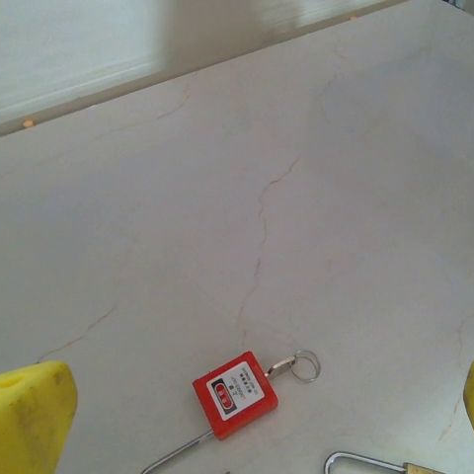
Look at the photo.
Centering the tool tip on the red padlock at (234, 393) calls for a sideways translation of 0.8 inches left.
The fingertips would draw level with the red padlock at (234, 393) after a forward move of 4.4 inches.
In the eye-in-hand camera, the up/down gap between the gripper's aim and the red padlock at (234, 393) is 5.1 inches down.
